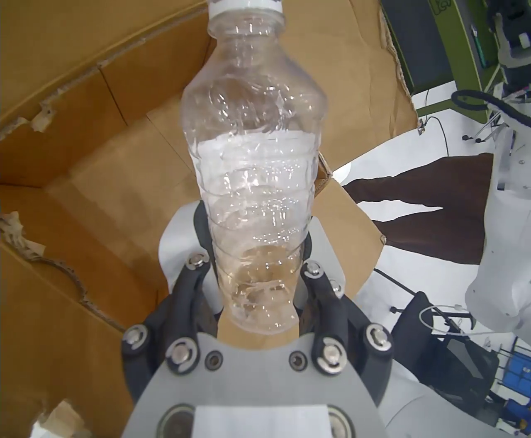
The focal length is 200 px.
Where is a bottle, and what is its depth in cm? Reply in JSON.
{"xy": [253, 166], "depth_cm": 8.4}
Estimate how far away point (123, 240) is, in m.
0.308
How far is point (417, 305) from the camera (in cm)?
117.0
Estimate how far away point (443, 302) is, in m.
1.964
